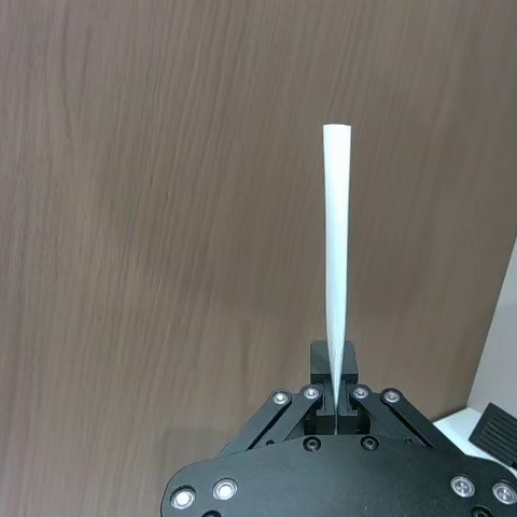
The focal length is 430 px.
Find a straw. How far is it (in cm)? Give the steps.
Location: (337, 248)
Endpoints: (337, 124), (337, 408)
Size in the image = 408 - 124 = 284 px
Physical size ~ 10.3 cm
Distance = focal length * physical size / size in the image = 430 * 10.3 / 284 = 15.6 cm
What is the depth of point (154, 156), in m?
0.26
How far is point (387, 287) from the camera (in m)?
0.48
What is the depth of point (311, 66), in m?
0.32
